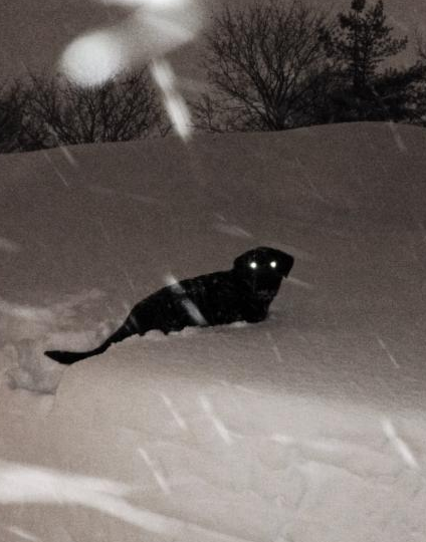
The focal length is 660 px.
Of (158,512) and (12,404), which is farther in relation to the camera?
(12,404)

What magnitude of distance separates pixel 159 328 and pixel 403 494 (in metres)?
1.75

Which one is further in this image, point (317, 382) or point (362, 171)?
point (362, 171)

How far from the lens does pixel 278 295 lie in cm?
471

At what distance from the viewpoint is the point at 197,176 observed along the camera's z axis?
9.82m

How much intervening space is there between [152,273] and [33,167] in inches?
211

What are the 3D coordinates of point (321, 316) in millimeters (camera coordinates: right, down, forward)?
(663, 281, 4023)

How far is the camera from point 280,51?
76.7 feet

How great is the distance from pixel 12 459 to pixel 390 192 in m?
7.91

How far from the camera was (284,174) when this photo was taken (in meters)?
10.0

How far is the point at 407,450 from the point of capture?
90.9 inches

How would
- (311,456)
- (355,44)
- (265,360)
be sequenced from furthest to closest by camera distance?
1. (355,44)
2. (265,360)
3. (311,456)

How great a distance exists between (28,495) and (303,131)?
32.3ft

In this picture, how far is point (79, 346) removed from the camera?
3.69m

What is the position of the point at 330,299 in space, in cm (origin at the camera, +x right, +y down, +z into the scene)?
(81, 20, 454)

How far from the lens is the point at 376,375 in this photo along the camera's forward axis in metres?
2.84

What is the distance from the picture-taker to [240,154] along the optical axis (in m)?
10.8

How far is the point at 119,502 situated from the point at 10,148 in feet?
78.4

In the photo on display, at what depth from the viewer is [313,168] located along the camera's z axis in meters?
10.3

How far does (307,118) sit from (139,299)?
2049 centimetres

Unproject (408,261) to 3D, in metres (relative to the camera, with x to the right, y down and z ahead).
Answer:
(1.78, -0.09, 5.98)

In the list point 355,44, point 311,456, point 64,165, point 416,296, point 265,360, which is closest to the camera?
point 311,456

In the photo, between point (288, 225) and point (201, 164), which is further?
point (201, 164)
